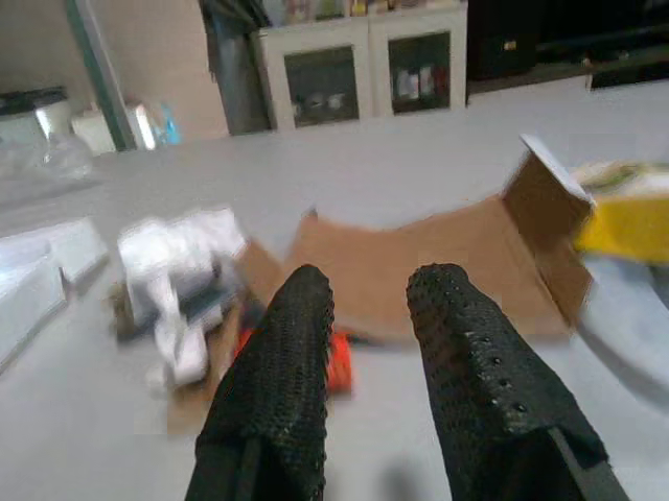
<question>Can you tell how far the point at (346, 384) is from the camera? In cm, please.</question>
<answer>19.9cm</answer>
<question>How far does the camera sit from the point at (127, 386)? In cm, please.</question>
<answer>22.3cm</answer>
<question>The point at (461, 344) — depth? In cm, please.</question>
<answer>6.9cm</answer>
<question>Work out whether the point at (428, 376) or the point at (69, 331) is the more distant one.</question>
<answer>The point at (69, 331)</answer>
